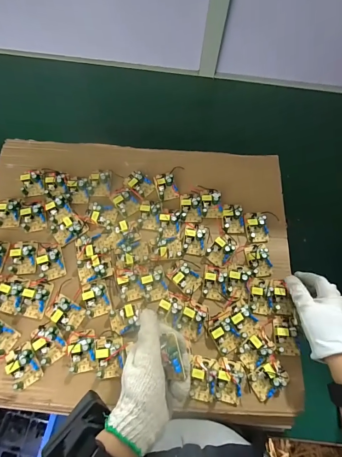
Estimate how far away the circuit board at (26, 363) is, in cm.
37.4
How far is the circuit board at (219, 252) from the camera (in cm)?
44.8
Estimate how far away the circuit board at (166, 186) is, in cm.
49.0
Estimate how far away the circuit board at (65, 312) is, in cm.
40.1
